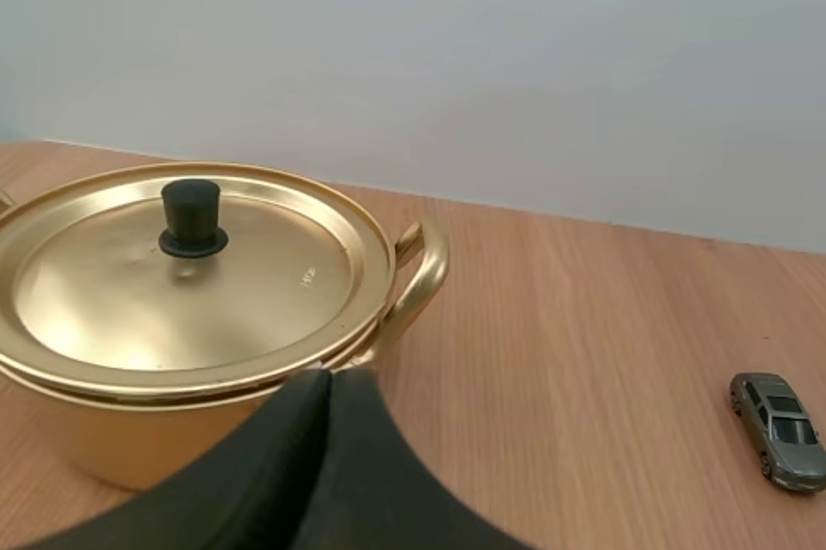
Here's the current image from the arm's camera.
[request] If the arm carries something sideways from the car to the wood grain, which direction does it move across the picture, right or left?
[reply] left
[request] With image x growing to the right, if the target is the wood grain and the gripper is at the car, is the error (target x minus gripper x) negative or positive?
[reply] negative
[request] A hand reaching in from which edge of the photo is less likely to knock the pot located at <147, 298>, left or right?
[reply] right
